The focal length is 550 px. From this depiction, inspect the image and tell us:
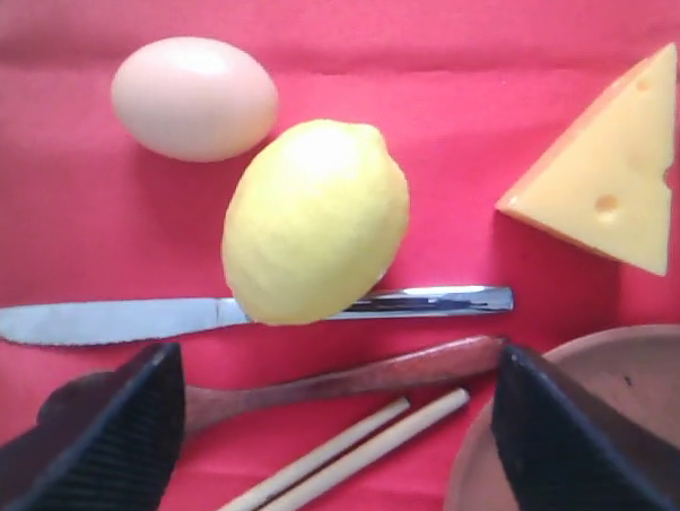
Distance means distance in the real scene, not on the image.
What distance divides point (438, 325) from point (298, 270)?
0.231 feet

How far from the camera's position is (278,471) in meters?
0.215

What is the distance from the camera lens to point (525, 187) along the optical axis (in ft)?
0.597

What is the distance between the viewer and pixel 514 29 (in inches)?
7.99

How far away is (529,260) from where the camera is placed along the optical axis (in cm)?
20.6

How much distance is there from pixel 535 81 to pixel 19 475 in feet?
0.642

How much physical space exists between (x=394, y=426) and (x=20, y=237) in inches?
6.42

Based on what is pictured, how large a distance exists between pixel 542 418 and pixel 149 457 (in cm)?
6.9

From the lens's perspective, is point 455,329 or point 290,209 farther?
point 455,329

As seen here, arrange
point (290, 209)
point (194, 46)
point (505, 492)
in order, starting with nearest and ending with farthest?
point (290, 209) < point (194, 46) < point (505, 492)

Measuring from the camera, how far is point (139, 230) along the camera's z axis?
8.59 inches

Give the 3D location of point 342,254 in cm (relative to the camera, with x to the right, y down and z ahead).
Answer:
(0.1, 0.0, 16.2)

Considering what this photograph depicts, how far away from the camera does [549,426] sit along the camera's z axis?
0.095 m

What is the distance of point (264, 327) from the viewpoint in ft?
0.705

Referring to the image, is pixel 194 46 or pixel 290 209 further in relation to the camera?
pixel 194 46

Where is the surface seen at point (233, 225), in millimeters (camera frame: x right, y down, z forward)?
(-34, -9, 174)

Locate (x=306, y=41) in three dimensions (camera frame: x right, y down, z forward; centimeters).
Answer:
(-1.3, -8.2, 21.0)

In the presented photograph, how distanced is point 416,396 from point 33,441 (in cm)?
15.3

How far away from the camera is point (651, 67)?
0.173 meters

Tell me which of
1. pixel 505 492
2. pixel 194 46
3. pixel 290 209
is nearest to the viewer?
pixel 290 209

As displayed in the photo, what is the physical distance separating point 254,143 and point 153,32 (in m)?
0.068

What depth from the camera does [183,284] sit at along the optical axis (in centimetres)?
21.7
